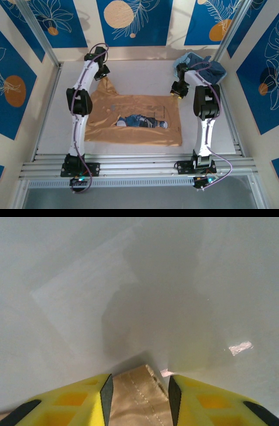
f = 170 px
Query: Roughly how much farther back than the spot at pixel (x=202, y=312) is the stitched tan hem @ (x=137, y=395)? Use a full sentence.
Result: The stitched tan hem @ (x=137, y=395) is more remote from the camera than the spot at pixel (x=202, y=312) by 2.1 cm.
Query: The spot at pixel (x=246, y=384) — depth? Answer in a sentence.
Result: The distance between the camera and the spot at pixel (x=246, y=384) comes out to 9.5 cm.
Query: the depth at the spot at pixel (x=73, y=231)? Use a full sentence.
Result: From where the picture was taken, the spot at pixel (x=73, y=231) is about 7.6 cm away.
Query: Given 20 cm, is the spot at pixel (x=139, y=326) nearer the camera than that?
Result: yes
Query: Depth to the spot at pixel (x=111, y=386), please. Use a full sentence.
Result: The z-distance from the camera to the spot at pixel (x=111, y=386) is 9.0 cm.
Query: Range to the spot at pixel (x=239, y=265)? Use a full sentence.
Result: The spot at pixel (x=239, y=265) lies at roughly 7.2 cm from the camera.
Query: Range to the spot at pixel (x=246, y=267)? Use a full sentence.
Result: The camera is separated from the spot at pixel (x=246, y=267) by 7.2 cm.
